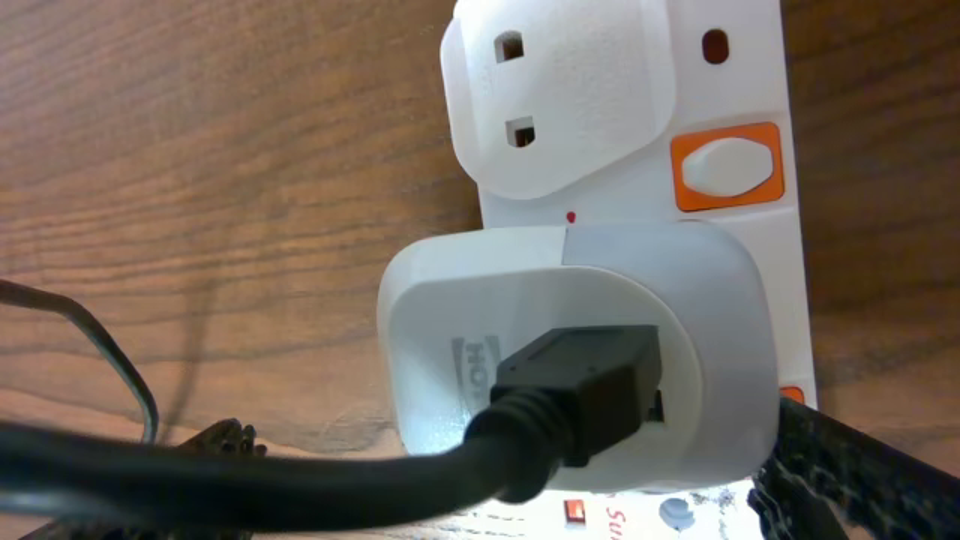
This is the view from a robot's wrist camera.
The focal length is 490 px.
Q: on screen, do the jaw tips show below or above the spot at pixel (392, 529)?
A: Above.
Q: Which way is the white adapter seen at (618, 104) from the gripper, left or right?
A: right
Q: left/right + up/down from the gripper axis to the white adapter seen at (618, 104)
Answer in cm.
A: Right: 2.9 cm; up: 6.0 cm.
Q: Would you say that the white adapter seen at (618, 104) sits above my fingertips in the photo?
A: Yes.
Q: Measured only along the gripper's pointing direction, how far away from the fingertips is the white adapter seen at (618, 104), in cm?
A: Approx. 3.2 cm.
